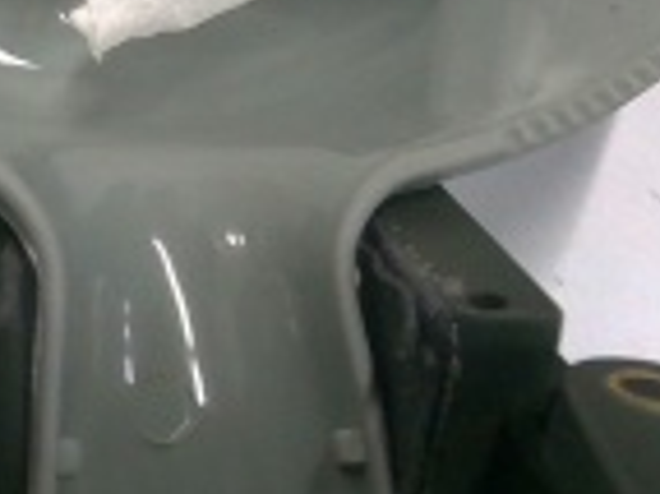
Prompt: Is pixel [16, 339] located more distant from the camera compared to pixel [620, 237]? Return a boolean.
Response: false

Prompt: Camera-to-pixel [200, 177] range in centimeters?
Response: 9.9 cm

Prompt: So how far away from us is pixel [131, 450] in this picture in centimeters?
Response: 8.3 cm

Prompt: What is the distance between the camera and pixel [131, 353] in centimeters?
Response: 8.7 cm

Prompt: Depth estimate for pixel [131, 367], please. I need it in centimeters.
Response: 8.6 cm

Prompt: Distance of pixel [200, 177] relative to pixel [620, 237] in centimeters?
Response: 7.0 cm

